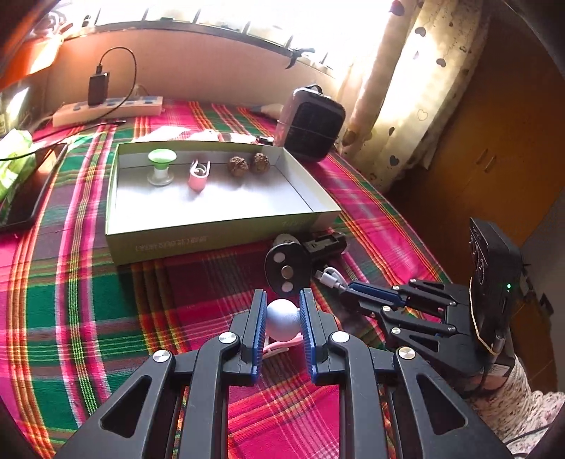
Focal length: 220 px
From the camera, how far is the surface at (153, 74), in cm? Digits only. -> 35
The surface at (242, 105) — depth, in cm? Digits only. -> 54
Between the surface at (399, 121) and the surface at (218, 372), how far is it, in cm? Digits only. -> 100
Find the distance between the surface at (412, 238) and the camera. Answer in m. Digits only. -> 0.38
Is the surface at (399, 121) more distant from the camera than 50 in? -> No
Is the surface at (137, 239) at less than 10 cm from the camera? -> No
